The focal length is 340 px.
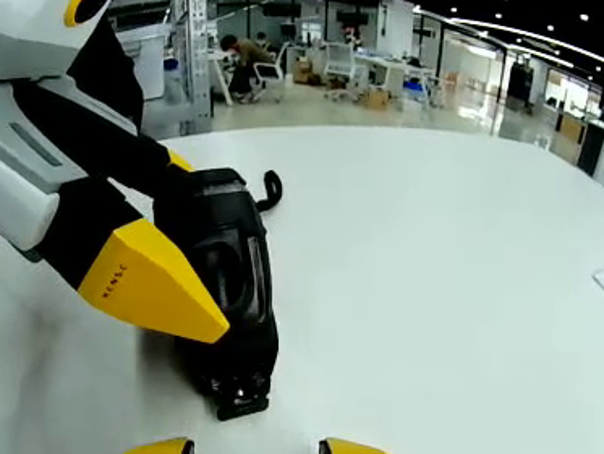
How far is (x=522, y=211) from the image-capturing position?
1.214 ft

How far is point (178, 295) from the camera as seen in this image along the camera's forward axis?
0.094 metres

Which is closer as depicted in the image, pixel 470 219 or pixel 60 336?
pixel 60 336

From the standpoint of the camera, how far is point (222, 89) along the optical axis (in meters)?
3.709

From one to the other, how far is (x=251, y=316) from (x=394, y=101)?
481.4 centimetres

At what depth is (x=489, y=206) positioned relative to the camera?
0.364 m

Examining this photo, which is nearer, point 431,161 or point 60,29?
point 60,29

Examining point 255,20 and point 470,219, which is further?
point 255,20

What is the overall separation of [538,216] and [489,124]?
4.839 metres

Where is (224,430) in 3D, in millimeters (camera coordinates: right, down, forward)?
(-33, 91, 132)

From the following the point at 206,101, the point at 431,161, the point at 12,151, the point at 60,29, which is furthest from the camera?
the point at 206,101

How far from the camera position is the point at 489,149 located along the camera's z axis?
60.3 cm

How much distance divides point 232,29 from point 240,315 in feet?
19.924

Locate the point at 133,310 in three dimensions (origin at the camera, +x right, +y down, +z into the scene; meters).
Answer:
(-0.049, 0.023, 0.088)

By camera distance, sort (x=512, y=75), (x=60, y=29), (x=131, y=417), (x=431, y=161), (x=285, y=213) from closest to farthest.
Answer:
1. (x=60, y=29)
2. (x=131, y=417)
3. (x=285, y=213)
4. (x=431, y=161)
5. (x=512, y=75)

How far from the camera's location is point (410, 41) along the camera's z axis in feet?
16.459

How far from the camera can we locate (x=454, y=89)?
4.753 metres

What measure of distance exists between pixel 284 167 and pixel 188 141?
0.591 feet

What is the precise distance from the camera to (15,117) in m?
0.077

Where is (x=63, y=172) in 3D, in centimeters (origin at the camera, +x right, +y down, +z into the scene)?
(-6.6, -1.8, 7.9)

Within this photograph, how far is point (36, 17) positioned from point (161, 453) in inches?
5.84

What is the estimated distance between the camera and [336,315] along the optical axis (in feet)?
0.660

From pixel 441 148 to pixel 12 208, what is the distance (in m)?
0.585
